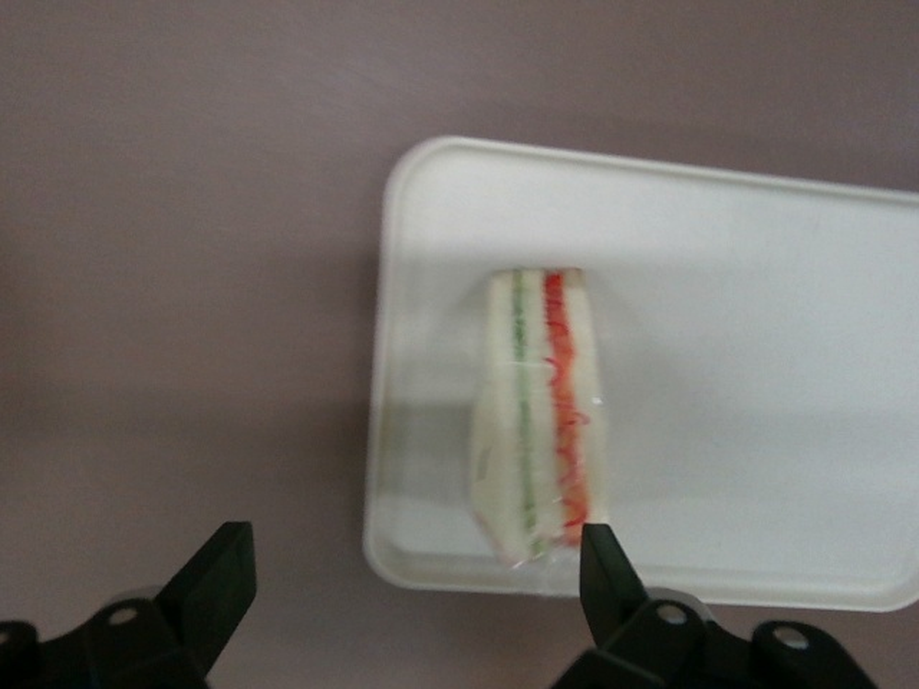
Q: To reach the sandwich, does the cream tray at (748, 361) need to go left or right, judging by the image?
A: left
Q: Is the width of the sandwich shorter than 0.1 metres? Write 1 for yes and 0 for no.
A: 1
